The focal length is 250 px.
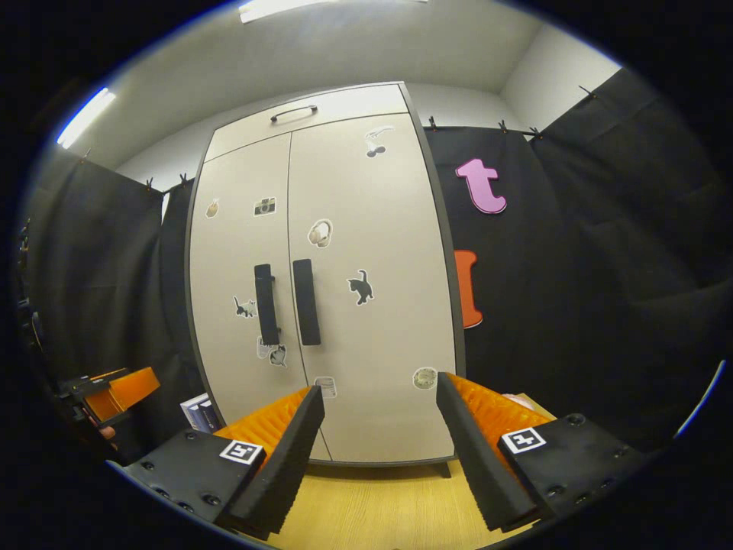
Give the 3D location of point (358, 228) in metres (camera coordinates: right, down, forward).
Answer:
(-0.013, -0.087, 0.393)

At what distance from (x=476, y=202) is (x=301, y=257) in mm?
784

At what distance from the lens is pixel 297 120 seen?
1.451ft

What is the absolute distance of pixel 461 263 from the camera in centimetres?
86.5

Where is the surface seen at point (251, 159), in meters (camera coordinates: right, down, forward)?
(-0.254, -0.290, 0.441)

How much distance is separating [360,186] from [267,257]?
216 millimetres

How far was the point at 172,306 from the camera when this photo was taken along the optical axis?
88.7cm

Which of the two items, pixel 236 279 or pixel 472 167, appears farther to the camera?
pixel 472 167

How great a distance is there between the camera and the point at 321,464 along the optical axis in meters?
0.383

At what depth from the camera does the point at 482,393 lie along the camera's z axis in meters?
0.107

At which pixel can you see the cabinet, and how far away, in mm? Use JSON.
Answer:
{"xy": [372, 344], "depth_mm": 380}

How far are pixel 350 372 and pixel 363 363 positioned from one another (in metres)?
0.031

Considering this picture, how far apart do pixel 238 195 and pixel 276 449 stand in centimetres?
50.4

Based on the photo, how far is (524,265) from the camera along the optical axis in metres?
0.814

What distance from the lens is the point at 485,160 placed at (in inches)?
34.69

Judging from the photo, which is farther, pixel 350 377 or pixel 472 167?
pixel 472 167

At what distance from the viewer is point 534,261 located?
80.2cm

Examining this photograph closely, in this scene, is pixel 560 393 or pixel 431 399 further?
pixel 560 393
